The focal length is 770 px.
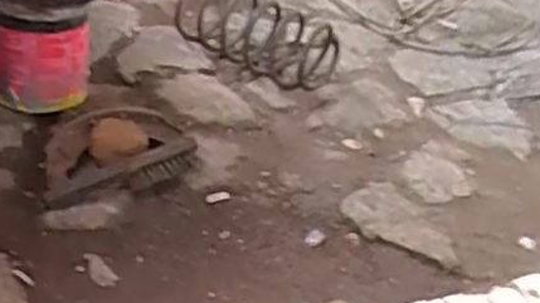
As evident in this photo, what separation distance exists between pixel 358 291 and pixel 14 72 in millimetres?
586

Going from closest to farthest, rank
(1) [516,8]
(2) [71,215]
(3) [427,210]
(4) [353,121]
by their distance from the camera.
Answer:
(2) [71,215] < (3) [427,210] < (4) [353,121] < (1) [516,8]

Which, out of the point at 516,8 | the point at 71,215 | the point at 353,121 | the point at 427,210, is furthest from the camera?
the point at 516,8

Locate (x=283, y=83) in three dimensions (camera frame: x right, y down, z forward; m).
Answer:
(0.023, -0.116, 1.325)

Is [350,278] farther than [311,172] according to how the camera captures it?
No

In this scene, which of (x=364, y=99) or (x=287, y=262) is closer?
(x=287, y=262)

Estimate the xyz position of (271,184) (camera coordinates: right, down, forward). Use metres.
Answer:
(0.002, 0.048, 1.136)

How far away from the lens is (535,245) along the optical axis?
1.116 metres

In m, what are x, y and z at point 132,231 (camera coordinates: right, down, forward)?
(-0.183, 0.107, 1.024)

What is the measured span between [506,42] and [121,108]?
818 mm

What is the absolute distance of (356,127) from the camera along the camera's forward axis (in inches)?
50.80

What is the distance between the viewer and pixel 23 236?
979 millimetres

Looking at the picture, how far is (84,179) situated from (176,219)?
0.136 meters

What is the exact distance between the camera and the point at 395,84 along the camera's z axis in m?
1.390

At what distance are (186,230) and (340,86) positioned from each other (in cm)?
44.3

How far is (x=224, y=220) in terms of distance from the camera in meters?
1.073

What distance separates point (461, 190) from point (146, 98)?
50.7 centimetres

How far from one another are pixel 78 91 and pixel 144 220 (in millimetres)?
252

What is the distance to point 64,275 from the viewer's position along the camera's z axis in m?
0.950

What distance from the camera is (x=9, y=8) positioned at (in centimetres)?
104.6

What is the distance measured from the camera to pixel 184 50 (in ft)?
4.730

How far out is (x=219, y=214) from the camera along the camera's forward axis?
3.554 feet

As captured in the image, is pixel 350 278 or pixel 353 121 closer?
pixel 350 278
